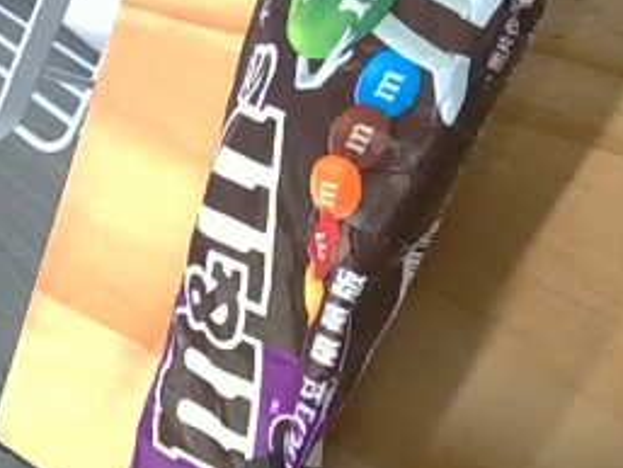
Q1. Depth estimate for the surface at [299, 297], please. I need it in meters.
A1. 0.139 metres

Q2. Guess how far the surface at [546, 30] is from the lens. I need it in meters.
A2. 0.152 metres

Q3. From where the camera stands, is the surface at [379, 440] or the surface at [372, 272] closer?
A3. the surface at [372, 272]

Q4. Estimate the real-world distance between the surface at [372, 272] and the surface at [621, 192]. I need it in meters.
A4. 0.040 metres

